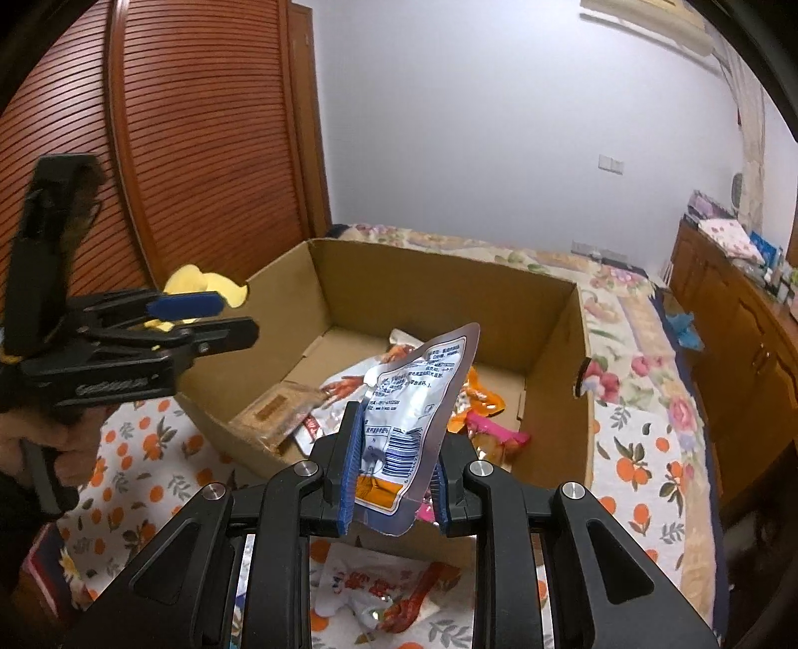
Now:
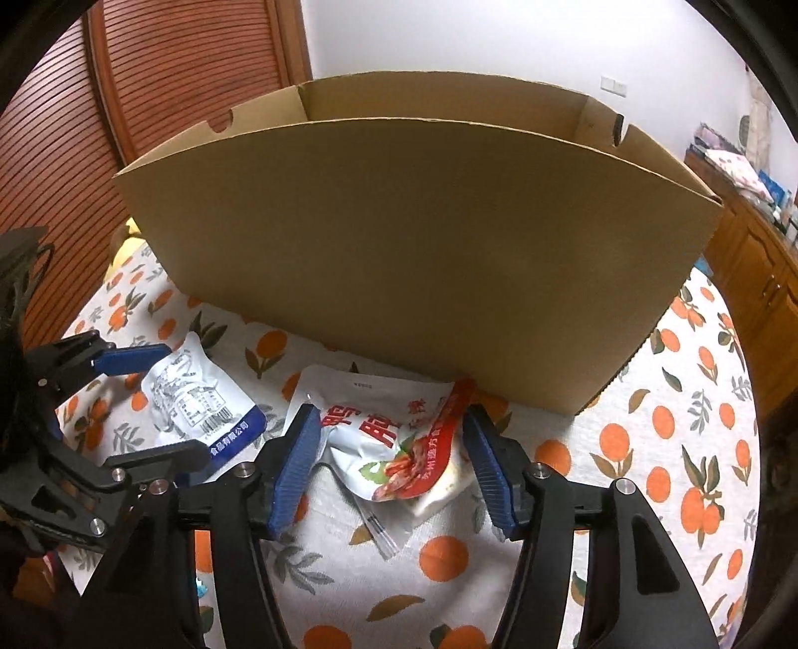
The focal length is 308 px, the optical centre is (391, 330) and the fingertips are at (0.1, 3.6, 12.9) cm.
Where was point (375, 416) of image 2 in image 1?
[379, 581]
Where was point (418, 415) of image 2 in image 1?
[406, 580]
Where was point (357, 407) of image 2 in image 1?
[368, 574]
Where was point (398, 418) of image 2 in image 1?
[393, 582]
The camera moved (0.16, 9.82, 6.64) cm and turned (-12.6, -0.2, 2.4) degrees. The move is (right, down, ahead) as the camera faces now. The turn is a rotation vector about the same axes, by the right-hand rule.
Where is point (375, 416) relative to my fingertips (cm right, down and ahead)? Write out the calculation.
In image 1: (379, 581)
Lens distortion: too large to triangulate
Estimated depth ≈ 13.1 cm
Right of the camera = (x - centre x) * depth / focal length = (375 - 391) * 13.1 / 308 = -0.7 cm
Down from the camera = (y - centre y) * depth / focal length = (416 - 330) * 13.1 / 308 = 3.7 cm
From the fingertips = (right, down, depth) - fingertips = (-0.7, 3.7, 13.1) - (0.1, 3.6, 12.9) = (-0.8, 0.1, 0.2) cm
Between the fingers? yes
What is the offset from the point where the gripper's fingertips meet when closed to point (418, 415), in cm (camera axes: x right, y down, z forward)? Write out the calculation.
In image 1: (406, 580)
Lens distortion: too large to triangulate
Estimated depth ≈ 13.1 cm
Right of the camera = (x - centre x) * depth / focal length = (418 - 391) * 13.1 / 308 = 1.1 cm
Down from the camera = (y - centre y) * depth / focal length = (415 - 330) * 13.1 / 308 = 3.6 cm
From the fingertips = (right, down, depth) - fingertips = (1.1, 3.6, 13.1) - (0.1, 3.6, 12.9) = (1.0, 0.0, 0.2) cm
Between the fingers? yes
